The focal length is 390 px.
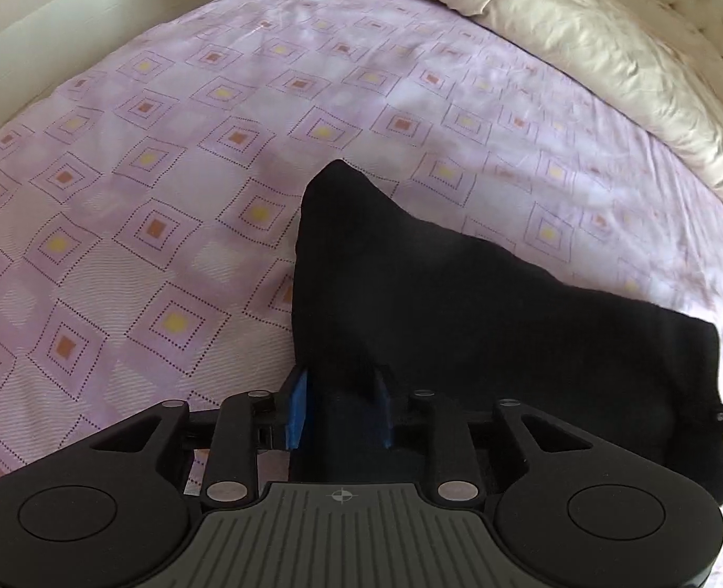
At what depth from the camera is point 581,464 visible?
0.063 m

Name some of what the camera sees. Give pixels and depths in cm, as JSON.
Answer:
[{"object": "black pants", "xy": [476, 314], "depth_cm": 17.7}, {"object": "cream duvet", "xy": [580, 35], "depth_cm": 36.2}, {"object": "lilac bed sheet", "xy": [134, 188], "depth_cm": 19.8}]

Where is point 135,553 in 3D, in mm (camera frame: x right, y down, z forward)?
(-33, 39, 41)

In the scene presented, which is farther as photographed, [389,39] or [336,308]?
[389,39]

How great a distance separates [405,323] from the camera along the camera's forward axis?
0.170 meters

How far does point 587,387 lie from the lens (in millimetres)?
176

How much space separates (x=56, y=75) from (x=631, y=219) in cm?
123.0

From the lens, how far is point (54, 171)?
18.7 cm

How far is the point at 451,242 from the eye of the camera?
19.0 centimetres

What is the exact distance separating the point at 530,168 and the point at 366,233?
18.6 centimetres

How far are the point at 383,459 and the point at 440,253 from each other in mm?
99

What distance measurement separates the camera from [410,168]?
0.250 m

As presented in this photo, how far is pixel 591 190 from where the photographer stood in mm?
296

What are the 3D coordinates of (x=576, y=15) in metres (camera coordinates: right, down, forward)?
(0.288, -0.358, 0.353)

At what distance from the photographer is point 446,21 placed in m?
0.404

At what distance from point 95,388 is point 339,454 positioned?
11.5 centimetres

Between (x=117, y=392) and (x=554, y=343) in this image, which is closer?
(x=117, y=392)

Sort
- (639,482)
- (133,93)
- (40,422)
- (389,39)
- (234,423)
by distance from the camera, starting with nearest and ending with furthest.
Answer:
(639,482)
(234,423)
(40,422)
(133,93)
(389,39)
